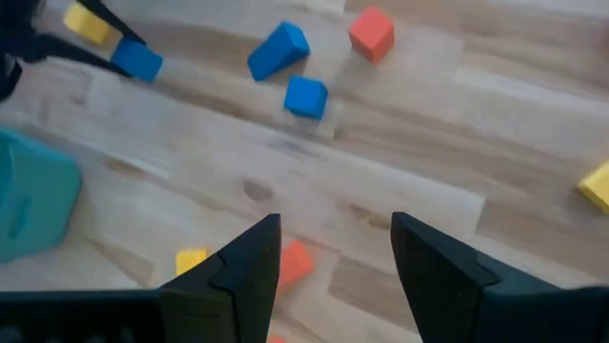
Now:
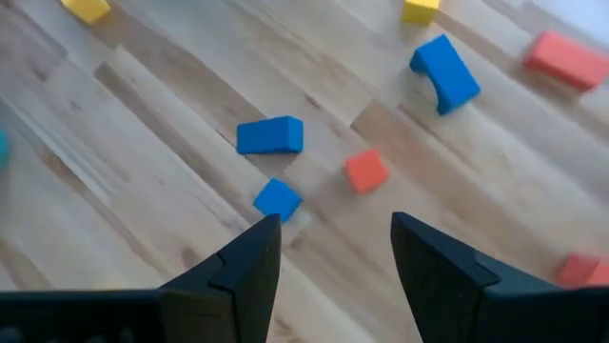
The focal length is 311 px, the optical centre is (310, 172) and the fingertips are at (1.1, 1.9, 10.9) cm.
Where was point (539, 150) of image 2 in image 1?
out of view
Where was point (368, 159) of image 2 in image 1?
[370, 17]
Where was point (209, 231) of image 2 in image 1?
[260, 158]
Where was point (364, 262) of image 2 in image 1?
[419, 124]
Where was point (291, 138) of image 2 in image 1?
[294, 38]
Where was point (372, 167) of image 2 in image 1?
[375, 21]
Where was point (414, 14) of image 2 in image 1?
out of view
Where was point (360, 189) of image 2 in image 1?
[372, 47]
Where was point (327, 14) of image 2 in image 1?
out of view
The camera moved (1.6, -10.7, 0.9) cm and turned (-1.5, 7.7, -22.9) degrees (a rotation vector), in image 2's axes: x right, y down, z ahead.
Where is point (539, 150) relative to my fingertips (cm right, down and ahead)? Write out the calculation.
Match in image 1: out of view, so can't triangulate
Depth by eye: about 28.3 cm
Right of the camera: about 21.1 cm
Down from the camera: about -2.1 cm
From the fingertips = (right, down, depth) - fingertips = (21.1, -2.1, 28.3) - (1.1, 1.9, 10.9) = (20.0, -4.0, 17.4) cm
Between the fingers? no
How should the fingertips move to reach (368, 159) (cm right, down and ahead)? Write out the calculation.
Match in image 1: (370, 17)
Lens distortion: small
With the camera's turn undone = (370, 17) rotated by (1.5, -7.7, 22.9) degrees = (385, 39)
Parallax in y = 39 - 159 = -120 px
Pixels from centre = 39 - 172 = -133 px
Depth = (focal length * move down - pixels from centre * move ahead) / parallax = (311 * (-10.7) - (-133) * 0.9) / (-120) = (-3327.7 - (-119.7)) / (-120) = -3208 / (-120) = 26.7 cm
Right of the camera = (x - centre x) * depth / focal length = (368 - 310) * 26.7 / 311 = 5.0 cm
Down from the camera = (y - centre y) * depth / focal length = (159 - 172) * 26.7 / 311 = -1.1 cm
From the fingertips = (right, down, depth) - fingertips = (5.0, -1.1, 26.7) - (1.1, 1.9, 10.9) = (3.9, -3.0, 15.8) cm
Between the fingers? no
